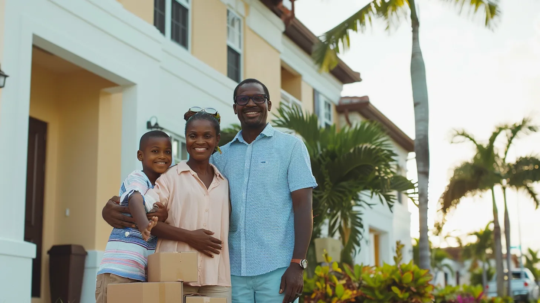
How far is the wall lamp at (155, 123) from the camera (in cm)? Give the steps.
Edge pixels: (147, 128), (163, 128)
Real size ~ 23.1 cm
Size in pixels = 163 - 147 = 16 px
Focal length ~ 640 px
Depth = focal length * real size / size in pixels = 640 * 23.1 / 16 = 924.0 cm
